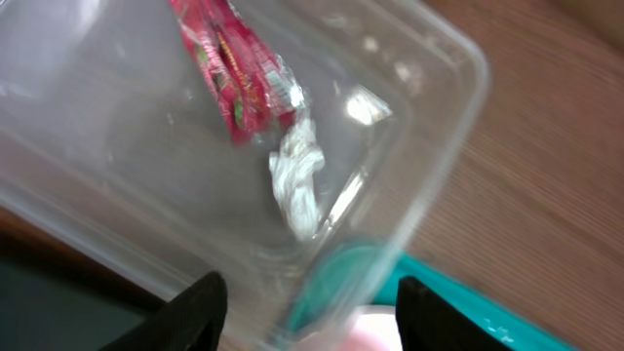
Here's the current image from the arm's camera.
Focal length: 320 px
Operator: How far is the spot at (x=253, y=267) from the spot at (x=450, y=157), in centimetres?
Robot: 18.7
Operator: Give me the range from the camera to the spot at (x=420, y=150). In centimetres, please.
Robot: 26.7
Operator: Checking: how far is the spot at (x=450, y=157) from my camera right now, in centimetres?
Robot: 26.9
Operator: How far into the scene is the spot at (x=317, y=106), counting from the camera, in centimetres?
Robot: 25.6
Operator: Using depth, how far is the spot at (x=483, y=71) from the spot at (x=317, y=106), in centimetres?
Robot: 15.1
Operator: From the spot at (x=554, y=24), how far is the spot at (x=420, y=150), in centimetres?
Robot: 17.4
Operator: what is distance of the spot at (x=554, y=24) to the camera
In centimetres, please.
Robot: 28.5
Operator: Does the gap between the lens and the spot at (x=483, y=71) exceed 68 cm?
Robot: no
